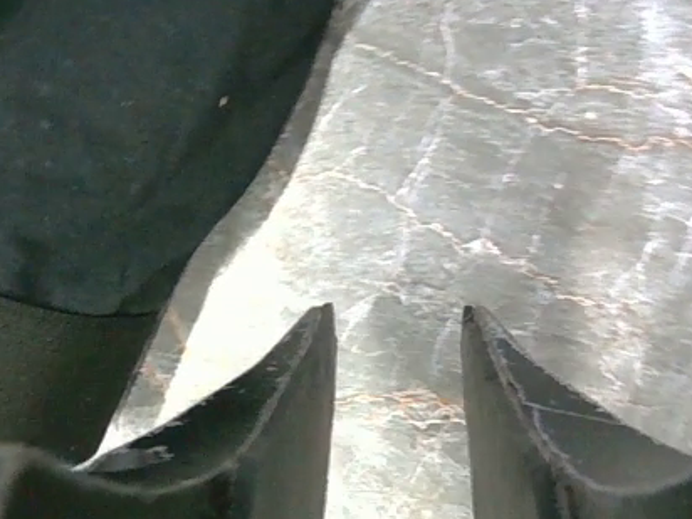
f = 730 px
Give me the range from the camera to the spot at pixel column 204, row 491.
0.062 metres

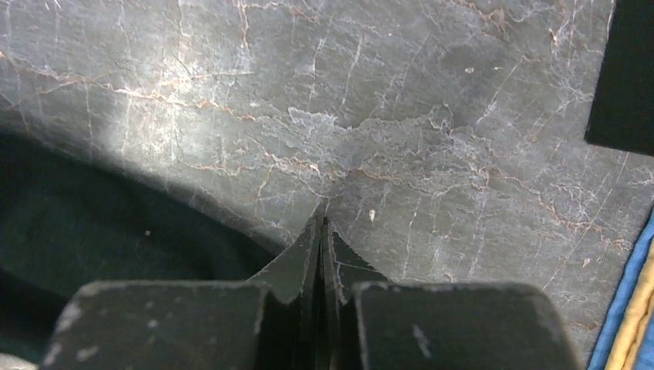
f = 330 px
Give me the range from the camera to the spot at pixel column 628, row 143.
0.132 metres

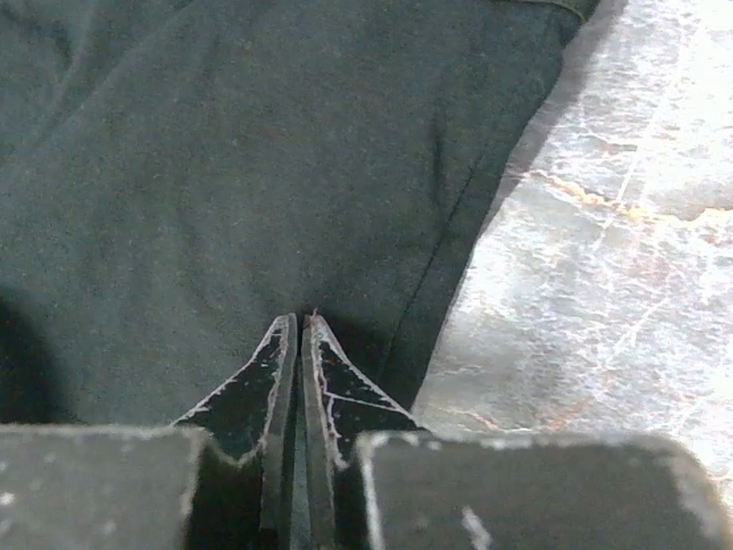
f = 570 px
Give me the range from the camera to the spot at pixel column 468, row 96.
0.141 metres

